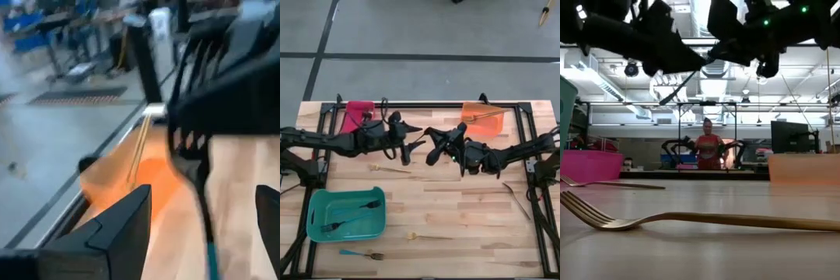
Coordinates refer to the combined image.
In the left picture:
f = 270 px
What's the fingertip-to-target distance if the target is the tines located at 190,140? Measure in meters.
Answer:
roughly 0.024 m
